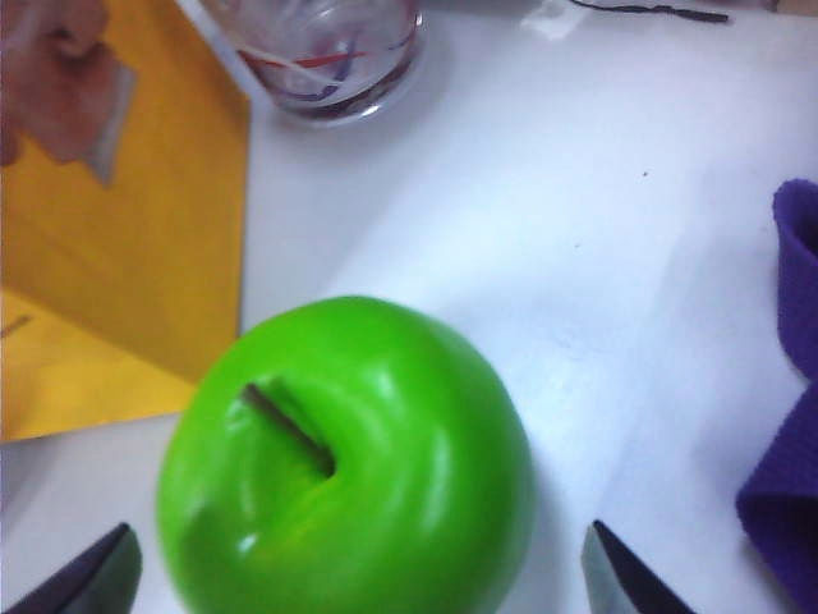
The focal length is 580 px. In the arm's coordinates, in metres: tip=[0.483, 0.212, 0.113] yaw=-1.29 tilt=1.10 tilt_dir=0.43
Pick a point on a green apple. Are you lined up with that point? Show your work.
Green apple: pixel (347, 462)
Where the gripper would land if it went straight down: (374, 537)
Gap right in the image ≈ -0.007 m
Gap up in the image ≈ 0.013 m
Image right, in the arm's axes = (cos(yaw), sin(yaw)) = (cos(-1.29), sin(-1.29)) = (0.277, -0.961)
Image up, in the arm's axes = (-sin(yaw), cos(yaw)) = (0.961, 0.277)
Move = gap right × image right + gap up × image up = -0.007 × (0.277, -0.961) + 0.013 × (0.961, 0.277) = (0.011, 0.010) m
New position = tip + move = (0.483, 0.212) + (0.011, 0.010) = (0.494, 0.222) m
Length of the move = √(0.011² + 0.010²) = 0.015 m
Lined up (within 0.02 m)? 0.015 < 0.02, so yes
